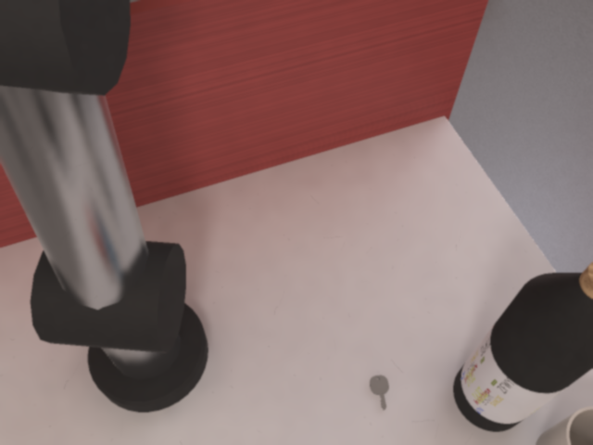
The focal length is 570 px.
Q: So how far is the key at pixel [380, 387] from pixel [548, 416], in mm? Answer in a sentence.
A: Pixel [548, 416] lies at a distance from the key at pixel [380, 387] of about 202mm.
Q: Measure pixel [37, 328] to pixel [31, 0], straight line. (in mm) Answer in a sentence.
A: The straight-line distance between pixel [37, 328] and pixel [31, 0] is 336mm.
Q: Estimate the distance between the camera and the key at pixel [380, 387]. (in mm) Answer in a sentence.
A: Looking through the camera, the key at pixel [380, 387] is about 694mm away.
